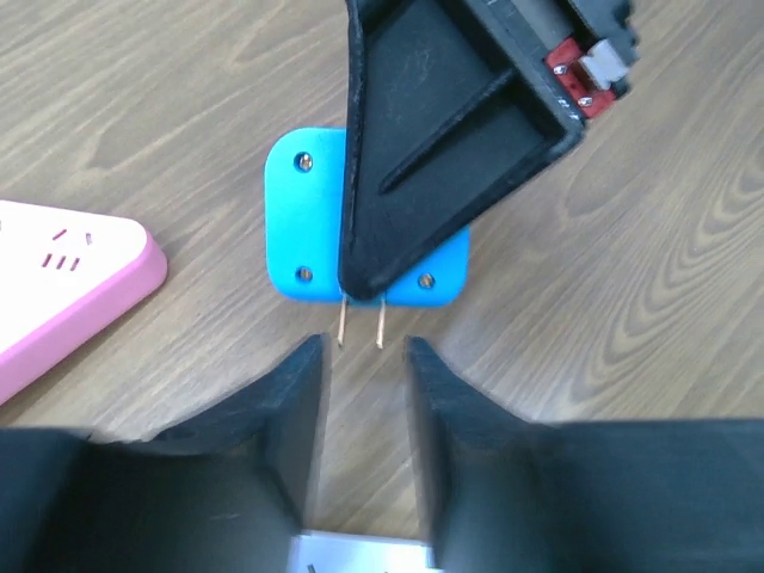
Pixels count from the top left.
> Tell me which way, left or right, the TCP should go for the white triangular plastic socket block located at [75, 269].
left
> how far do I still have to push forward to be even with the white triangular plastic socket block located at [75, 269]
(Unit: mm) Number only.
59
